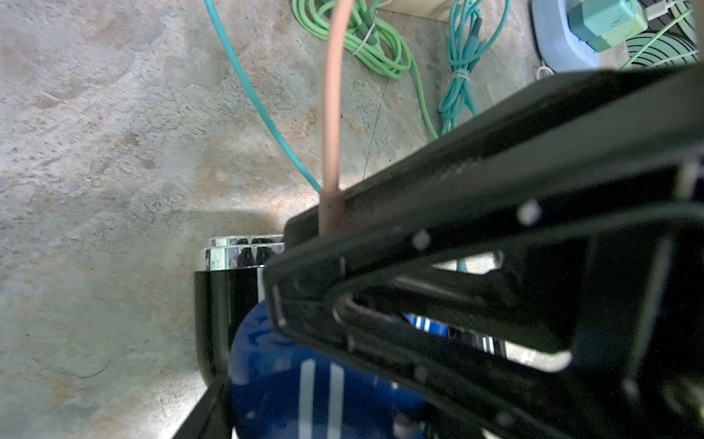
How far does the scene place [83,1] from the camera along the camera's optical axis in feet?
0.439

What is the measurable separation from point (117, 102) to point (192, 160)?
4.2 cm

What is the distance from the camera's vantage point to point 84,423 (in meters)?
0.116

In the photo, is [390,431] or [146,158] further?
[146,158]

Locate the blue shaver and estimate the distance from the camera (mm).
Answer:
(275,401), 71 mm

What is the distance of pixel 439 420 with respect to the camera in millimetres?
72

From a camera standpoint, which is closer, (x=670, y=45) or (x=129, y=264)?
(x=129, y=264)

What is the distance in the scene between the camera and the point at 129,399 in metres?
0.124

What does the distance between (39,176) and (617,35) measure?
499mm

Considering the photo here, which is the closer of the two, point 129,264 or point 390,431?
point 390,431

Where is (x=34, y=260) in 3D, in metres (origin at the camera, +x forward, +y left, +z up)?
(0.114, 0.130, -0.016)

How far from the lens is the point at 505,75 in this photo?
0.333 meters

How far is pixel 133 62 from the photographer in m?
0.142

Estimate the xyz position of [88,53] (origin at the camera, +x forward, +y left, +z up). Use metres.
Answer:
(0.133, 0.127, 0.075)

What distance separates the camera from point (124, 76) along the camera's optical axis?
140 millimetres

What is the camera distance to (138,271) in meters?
0.133

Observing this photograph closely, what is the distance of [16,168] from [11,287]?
0.046 metres

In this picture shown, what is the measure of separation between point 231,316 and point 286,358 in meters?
0.063
